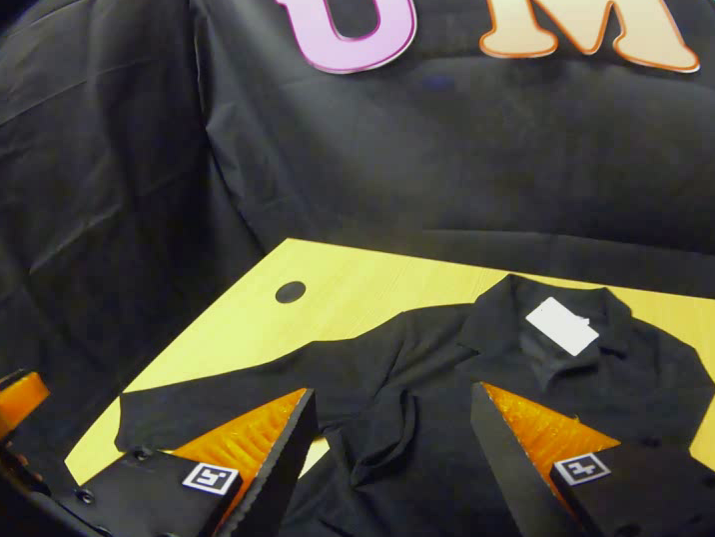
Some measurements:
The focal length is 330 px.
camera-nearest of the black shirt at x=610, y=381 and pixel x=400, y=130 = the black shirt at x=610, y=381
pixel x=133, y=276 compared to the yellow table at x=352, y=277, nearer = the yellow table at x=352, y=277
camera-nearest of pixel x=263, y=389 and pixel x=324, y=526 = pixel x=324, y=526
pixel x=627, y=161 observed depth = 36.0 cm
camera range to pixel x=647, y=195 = 37.0 cm
